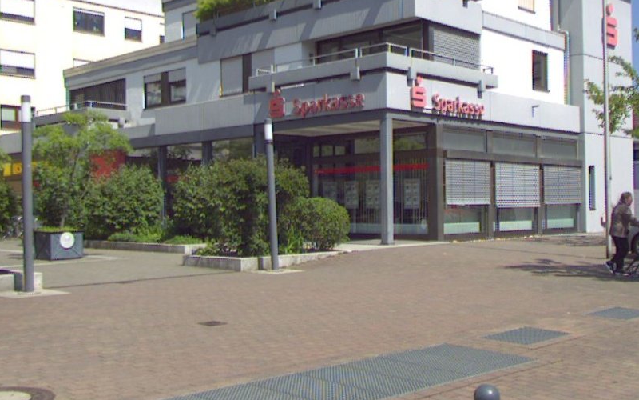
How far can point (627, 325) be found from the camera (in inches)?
363

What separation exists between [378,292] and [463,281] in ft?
7.49

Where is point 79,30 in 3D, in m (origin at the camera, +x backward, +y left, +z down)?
(-42.13, 12.99, -8.79)

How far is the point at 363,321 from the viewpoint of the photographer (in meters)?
9.10

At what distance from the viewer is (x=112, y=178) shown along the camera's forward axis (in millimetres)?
26155

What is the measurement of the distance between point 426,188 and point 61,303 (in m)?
14.4

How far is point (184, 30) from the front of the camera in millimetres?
33152

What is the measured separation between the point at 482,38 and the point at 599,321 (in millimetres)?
16958

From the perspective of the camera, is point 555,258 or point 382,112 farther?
point 382,112

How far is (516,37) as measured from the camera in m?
26.6

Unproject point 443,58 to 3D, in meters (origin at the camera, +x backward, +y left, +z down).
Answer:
(-23.61, -3.63, -4.01)

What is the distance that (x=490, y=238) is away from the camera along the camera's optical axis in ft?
79.4

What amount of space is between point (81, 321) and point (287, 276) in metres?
6.02

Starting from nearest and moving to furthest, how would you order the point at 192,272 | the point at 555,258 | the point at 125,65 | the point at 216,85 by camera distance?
1. the point at 192,272
2. the point at 555,258
3. the point at 216,85
4. the point at 125,65

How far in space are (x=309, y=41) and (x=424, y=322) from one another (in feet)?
59.0

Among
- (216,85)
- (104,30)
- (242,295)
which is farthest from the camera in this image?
(104,30)

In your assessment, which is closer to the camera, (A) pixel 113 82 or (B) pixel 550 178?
(B) pixel 550 178

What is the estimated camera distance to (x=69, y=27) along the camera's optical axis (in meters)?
41.7

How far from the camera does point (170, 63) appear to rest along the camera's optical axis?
99.8 feet

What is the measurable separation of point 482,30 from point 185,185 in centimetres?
1027

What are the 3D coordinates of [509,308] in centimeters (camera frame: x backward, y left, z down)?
(-1027, -241, 133)

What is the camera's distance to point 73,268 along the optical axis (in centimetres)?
1738

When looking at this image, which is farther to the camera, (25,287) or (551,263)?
(551,263)
